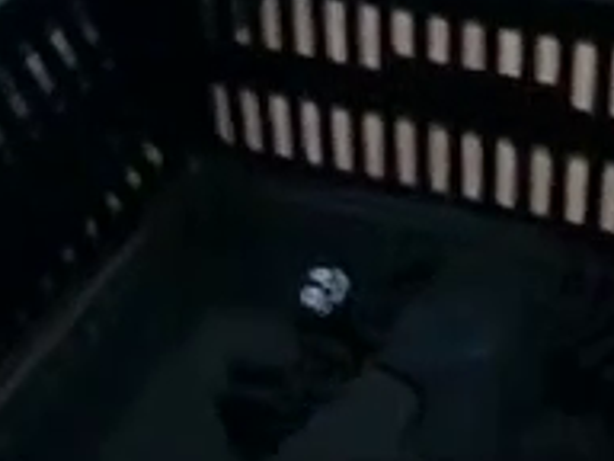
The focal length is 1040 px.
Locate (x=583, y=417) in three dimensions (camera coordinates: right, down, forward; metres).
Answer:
(0.043, 0.030, 0.161)

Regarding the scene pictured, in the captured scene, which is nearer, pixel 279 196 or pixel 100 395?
pixel 100 395

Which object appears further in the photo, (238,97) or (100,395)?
(238,97)

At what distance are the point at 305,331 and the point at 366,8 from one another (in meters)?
0.060

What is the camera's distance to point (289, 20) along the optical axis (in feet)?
0.658

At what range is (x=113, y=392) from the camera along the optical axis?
0.192 meters

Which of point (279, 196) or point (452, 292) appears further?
point (279, 196)

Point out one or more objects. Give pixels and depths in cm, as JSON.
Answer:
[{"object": "slotted black bin", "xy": [468, 110], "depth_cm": 19.0}]

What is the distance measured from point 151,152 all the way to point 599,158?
0.305 feet

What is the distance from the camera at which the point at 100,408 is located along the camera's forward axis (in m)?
0.190

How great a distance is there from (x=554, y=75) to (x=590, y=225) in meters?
0.029

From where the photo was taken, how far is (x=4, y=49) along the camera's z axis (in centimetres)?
19.2

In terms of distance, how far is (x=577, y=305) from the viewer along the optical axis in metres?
0.178

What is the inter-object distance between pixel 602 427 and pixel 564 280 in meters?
0.033

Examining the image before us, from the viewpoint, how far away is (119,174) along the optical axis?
0.716ft

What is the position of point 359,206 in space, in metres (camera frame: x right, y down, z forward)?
(0.011, -0.005, 0.211)

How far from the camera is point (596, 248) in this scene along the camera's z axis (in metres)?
0.189

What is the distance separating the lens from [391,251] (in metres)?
0.201
